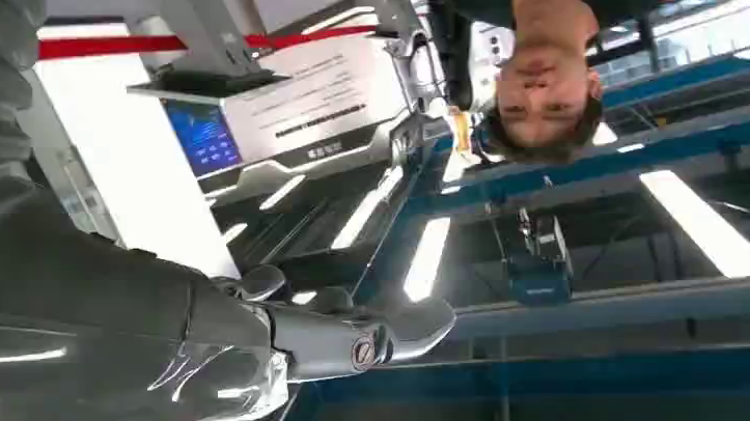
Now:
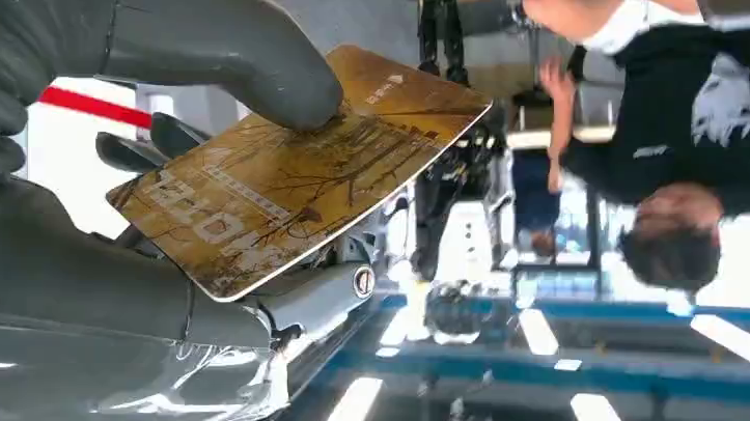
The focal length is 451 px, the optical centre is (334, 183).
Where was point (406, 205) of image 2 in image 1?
[424, 41]
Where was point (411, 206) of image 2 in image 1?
[429, 40]
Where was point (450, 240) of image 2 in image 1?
[478, 61]
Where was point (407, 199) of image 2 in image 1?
[424, 34]
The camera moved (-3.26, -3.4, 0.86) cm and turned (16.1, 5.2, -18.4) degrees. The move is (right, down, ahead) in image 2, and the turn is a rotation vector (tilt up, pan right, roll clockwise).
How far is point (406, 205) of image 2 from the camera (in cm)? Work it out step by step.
Same point in image 1: (424, 41)
Lens distortion: small
Without the rotation = (424, 41) rotated by (-16.1, -5.2, 18.4) degrees = (398, 198)
Shift in x = 398 - 406 = -8 px, too small to triangulate
Depth ≈ 197.6 cm
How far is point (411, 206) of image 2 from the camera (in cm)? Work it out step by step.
Same point in image 1: (429, 40)
Lens distortion: small
Without the rotation = (429, 40) rotated by (-16.1, -5.2, 18.4) degrees = (403, 199)
Shift in x = 403 - 411 = -8 px, too small to triangulate
Depth ≈ 197.4 cm
